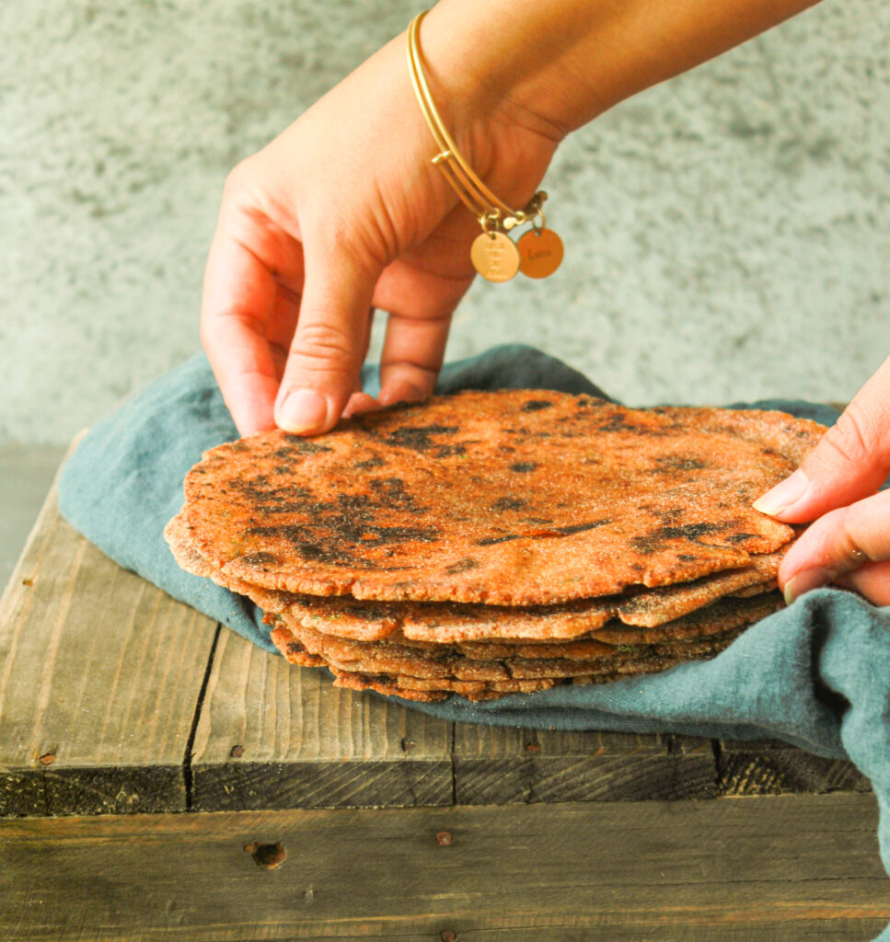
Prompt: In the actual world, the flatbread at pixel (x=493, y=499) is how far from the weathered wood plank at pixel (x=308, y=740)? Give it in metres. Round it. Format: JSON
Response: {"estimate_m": 0.08}

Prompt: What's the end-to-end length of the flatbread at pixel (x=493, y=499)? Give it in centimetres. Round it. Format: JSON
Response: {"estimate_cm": 17}

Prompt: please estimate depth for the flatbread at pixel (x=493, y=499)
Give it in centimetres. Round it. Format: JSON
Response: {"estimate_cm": 44}

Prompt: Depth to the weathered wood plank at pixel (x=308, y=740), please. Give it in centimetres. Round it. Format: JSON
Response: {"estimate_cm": 41}

